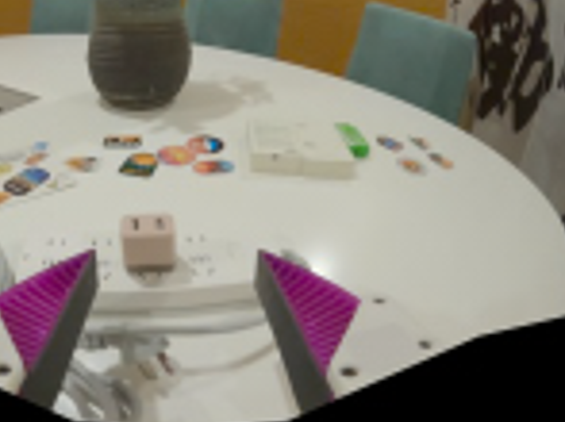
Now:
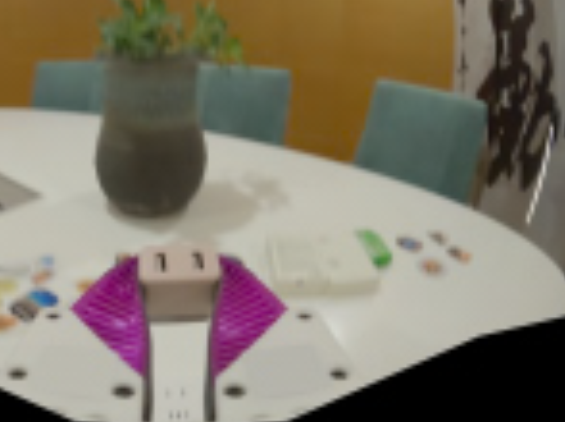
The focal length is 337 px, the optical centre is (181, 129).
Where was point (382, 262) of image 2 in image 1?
[359, 152]
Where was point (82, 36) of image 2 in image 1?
out of view
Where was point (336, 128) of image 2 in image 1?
[331, 54]
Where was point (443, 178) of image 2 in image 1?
[432, 101]
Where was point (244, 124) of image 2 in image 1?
[236, 41]
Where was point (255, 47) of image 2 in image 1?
out of view
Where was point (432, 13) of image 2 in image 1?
out of view
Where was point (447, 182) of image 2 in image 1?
[436, 105]
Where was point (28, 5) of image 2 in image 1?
out of view
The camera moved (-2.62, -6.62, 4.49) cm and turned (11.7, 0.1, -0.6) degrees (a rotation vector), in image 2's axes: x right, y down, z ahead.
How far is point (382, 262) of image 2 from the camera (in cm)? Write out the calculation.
In image 1: (359, 152)
Lens distortion: too large to triangulate
Depth ~ 40.6 cm
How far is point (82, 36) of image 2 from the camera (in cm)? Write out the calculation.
In image 1: out of view, so can't triangulate
Depth ~ 303.8 cm
